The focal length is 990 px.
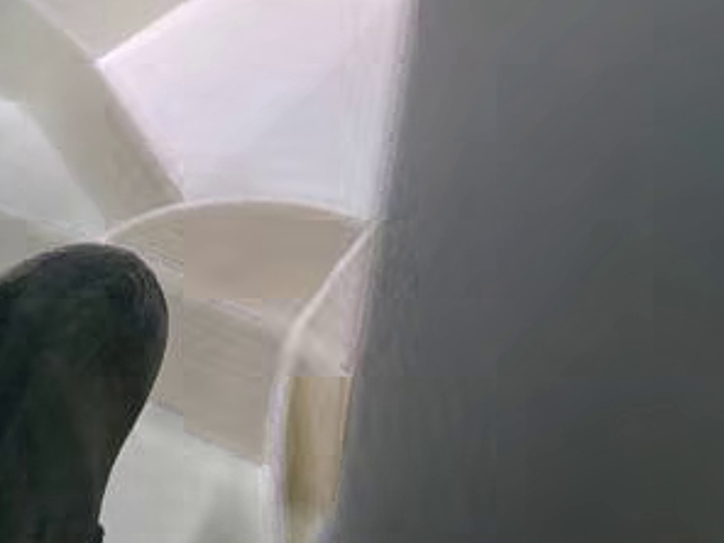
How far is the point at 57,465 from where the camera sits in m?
0.071

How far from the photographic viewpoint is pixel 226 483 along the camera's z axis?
0.420 ft

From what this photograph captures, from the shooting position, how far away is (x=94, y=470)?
3.08 inches

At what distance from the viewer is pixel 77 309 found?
8.1 centimetres

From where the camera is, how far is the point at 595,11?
0.056 metres

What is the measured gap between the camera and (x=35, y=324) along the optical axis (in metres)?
0.076
